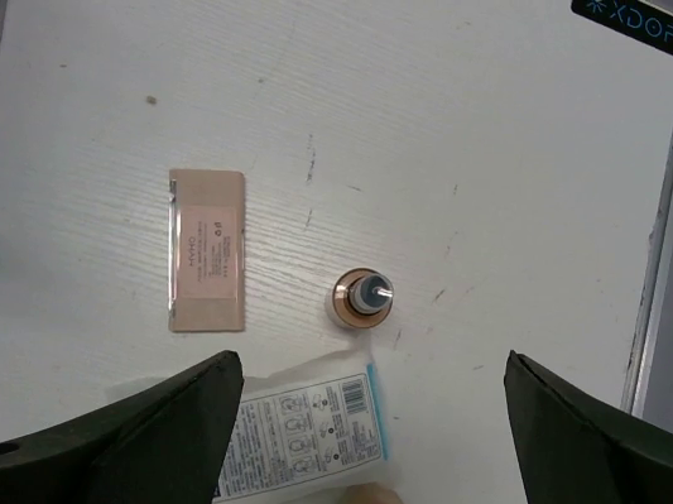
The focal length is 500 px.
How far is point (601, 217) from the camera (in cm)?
39.1
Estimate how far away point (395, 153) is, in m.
0.358
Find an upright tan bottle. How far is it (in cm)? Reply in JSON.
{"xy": [363, 298], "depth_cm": 26.7}
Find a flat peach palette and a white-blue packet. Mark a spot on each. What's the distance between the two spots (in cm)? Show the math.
Flat peach palette: pixel (207, 249), depth ~ 31.7 cm
White-blue packet: pixel (304, 436), depth ~ 29.1 cm
Difference across the image ~ 13.2 cm
Depth difference = 31.7 - 29.1 = 2.6 cm
Distance = sqrt(difference across the image**2 + depth difference**2) = sqrt(13.2**2 + 2.6**2) = 13.5 cm
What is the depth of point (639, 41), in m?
0.407
